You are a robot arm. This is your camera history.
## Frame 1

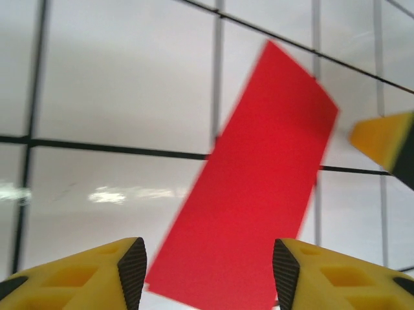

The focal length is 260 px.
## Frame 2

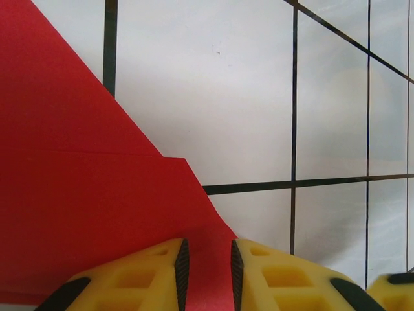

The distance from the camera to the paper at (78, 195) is seven centimetres.
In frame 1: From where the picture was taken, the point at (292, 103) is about twenty centimetres away.
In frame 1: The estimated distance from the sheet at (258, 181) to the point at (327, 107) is ten centimetres.
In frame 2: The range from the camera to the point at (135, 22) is nine centimetres.
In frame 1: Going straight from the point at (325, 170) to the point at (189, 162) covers thirteen centimetres.
